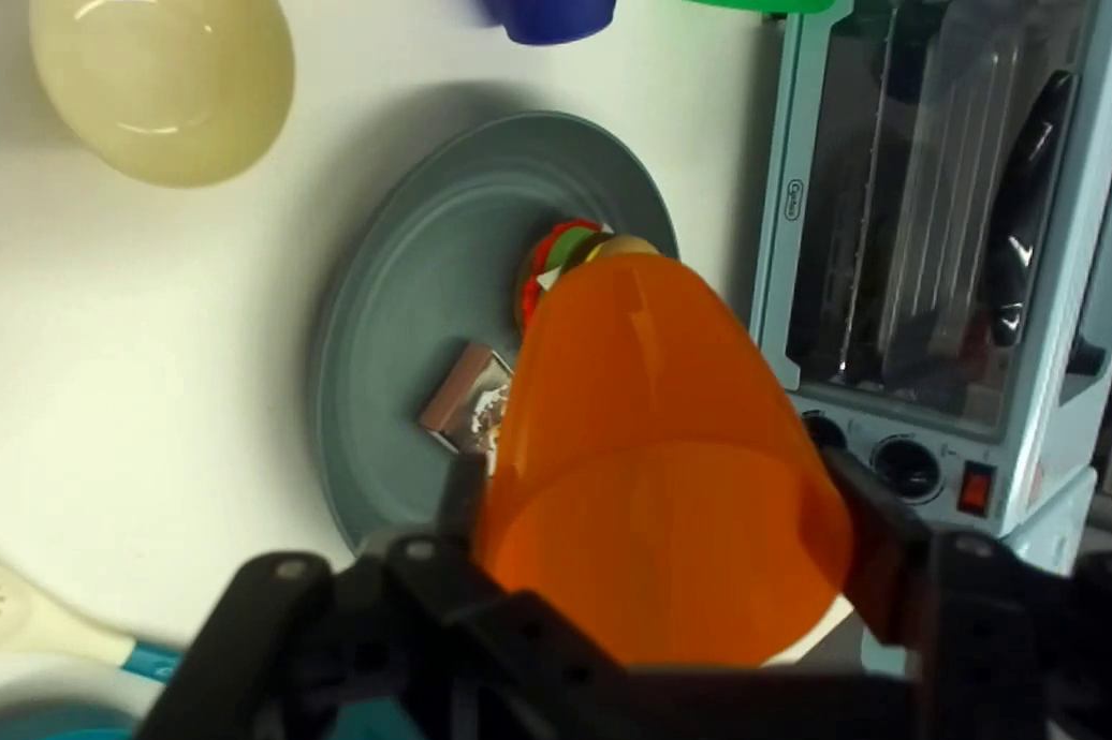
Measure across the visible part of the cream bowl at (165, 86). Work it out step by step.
Real size ≈ 7.6 cm
Edges: (46, 94), (292, 94)
Size in pixels = 292 − 46 = 246 px
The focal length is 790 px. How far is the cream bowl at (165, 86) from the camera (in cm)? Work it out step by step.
Depth = focal length × real size ÷ size in pixels = 790 × 7.6 ÷ 246 = 24.4 cm
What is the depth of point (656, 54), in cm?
44.6
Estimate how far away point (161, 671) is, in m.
0.32
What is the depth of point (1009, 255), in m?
0.42
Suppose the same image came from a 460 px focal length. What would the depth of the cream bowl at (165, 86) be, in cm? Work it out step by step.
Depth = focal length × real size ÷ size in pixels = 460 × 7.6 ÷ 246 = 14.2 cm
